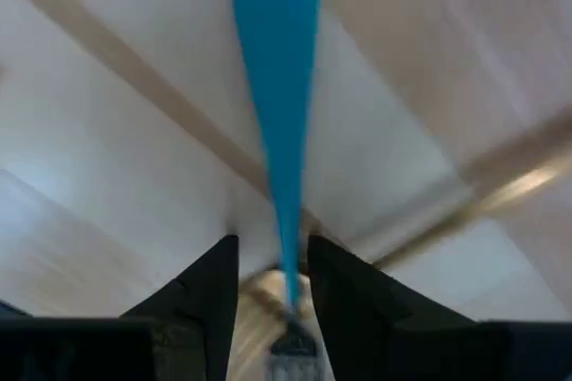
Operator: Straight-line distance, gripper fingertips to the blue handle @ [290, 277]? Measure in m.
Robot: 0.01
